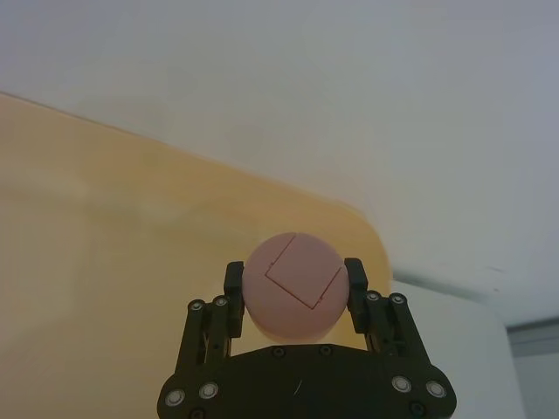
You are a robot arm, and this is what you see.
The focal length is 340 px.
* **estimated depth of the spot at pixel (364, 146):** 8.2 in
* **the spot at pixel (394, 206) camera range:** 10.2 in
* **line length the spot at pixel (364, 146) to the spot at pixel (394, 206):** 2.8 in
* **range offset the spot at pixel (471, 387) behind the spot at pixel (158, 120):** 5.9 in
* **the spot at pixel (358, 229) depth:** 11.2 in
